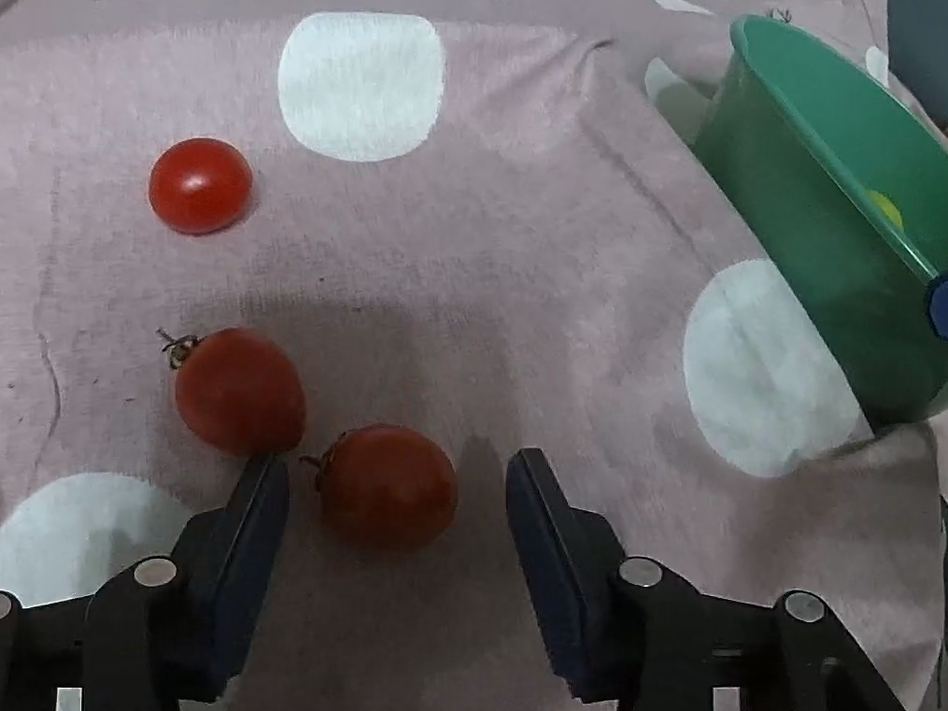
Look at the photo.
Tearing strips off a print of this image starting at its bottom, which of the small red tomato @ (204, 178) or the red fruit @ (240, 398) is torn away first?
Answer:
the red fruit
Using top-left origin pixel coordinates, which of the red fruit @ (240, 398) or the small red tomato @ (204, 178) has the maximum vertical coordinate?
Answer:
the red fruit
